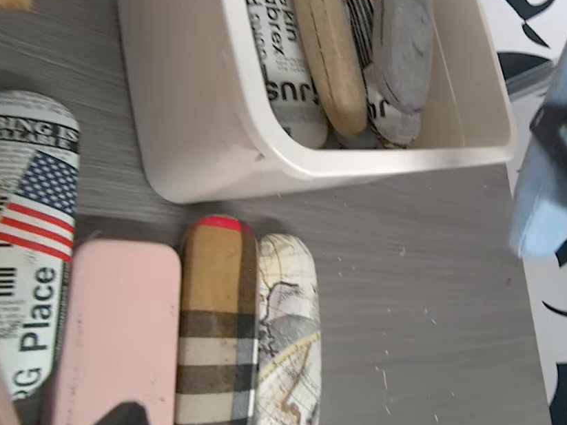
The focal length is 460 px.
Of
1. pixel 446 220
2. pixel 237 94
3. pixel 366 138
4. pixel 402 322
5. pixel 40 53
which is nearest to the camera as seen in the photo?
pixel 237 94

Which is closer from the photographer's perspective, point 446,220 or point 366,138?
point 366,138

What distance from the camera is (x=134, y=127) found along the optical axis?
1.227 ft

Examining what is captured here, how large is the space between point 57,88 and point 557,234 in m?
0.34

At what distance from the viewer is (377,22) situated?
36.7 cm

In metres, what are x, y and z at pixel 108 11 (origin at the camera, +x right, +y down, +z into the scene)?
(-0.134, -0.150, 0.381)

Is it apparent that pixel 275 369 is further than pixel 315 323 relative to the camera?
No

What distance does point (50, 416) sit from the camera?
0.28 meters

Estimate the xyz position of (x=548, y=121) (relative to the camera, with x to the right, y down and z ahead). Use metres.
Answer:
(0.136, -0.044, 0.215)

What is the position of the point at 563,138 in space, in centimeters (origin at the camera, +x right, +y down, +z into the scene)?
(14.2, -3.5, 21.2)

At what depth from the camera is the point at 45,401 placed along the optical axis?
29.6 centimetres

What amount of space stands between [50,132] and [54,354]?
0.12 m

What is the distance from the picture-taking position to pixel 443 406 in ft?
1.77

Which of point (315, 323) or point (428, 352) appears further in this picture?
point (428, 352)

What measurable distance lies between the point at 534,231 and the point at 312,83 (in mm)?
204

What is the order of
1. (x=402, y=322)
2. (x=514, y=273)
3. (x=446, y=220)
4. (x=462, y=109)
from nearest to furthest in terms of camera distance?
(x=462, y=109) < (x=402, y=322) < (x=446, y=220) < (x=514, y=273)

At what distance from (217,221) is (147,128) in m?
0.08

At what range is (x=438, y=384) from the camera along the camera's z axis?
0.54 m

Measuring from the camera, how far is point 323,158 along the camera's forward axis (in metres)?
0.24

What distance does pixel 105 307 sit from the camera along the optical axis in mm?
306

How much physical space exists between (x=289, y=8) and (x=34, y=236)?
9.23 inches

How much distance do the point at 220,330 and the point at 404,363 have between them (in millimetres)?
260

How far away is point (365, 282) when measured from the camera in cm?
50.0
